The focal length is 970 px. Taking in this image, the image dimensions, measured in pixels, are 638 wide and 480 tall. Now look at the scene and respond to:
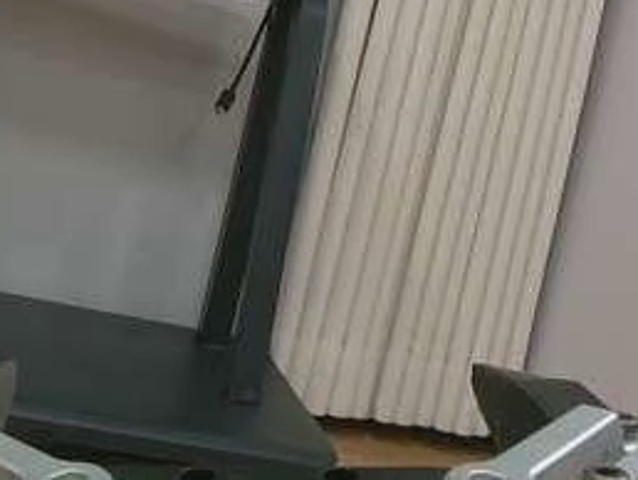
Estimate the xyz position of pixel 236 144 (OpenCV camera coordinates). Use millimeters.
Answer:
(-123, -142, 1422)

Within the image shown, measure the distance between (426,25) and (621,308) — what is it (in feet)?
1.462

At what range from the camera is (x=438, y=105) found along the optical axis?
53.03 inches

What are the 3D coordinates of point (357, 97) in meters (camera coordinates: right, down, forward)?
(0.050, -0.193, 1.313)

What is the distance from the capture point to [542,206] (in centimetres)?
141.2

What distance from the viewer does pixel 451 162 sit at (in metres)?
1.362

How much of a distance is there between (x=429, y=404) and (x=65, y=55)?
708mm

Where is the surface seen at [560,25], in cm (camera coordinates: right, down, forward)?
(33.1, -29.9, 137.1)

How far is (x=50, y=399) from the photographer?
984 mm

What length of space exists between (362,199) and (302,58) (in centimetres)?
25.8

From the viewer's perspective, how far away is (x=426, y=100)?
1.338m

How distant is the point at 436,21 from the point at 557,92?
20.5cm

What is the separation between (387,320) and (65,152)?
0.509 metres

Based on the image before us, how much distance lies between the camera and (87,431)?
95.4 centimetres

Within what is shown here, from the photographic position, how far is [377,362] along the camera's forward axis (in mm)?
1383

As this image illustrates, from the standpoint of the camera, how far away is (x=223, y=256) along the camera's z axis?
132.1 cm

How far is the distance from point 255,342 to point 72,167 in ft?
1.367

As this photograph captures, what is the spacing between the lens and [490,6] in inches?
52.72
